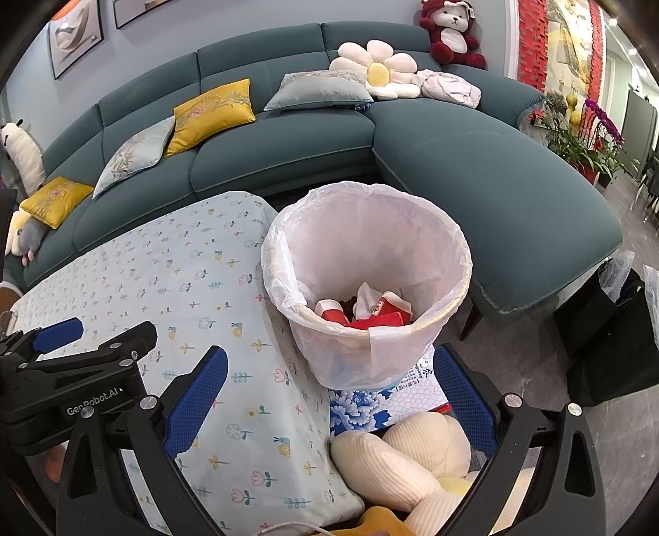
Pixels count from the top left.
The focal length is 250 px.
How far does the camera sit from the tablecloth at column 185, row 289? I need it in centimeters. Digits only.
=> 31.4
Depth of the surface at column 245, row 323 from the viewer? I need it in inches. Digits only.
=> 10.7
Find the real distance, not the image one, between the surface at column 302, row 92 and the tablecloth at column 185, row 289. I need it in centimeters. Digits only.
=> 88.7
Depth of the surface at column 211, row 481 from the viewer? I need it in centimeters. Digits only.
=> 16.2
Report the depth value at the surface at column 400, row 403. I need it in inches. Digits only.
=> 15.9
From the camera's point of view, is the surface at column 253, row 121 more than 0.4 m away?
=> yep
